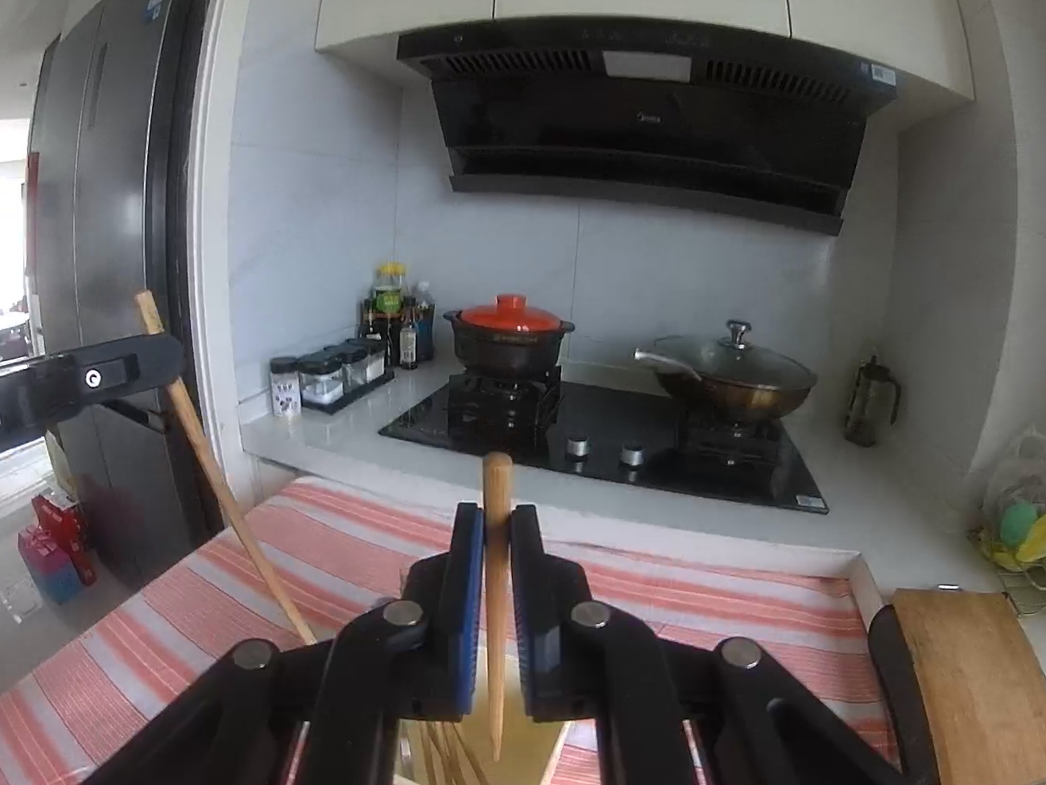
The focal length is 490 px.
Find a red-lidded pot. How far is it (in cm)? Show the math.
Position in the image: (508, 337)
Edge pixels: (454, 334), (562, 337)
Apparent size = √((562 - 454)² + (337 - 334)²) = 108 px
Actual size ≈ 20.1 cm
Depth = focal length · actual size / apparent size = 490 · 20.1 / 108 = 91.2 cm
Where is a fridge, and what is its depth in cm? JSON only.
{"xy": [106, 237], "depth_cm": 76.7}
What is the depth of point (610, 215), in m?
1.06
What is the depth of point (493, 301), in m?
1.21
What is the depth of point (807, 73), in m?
0.54
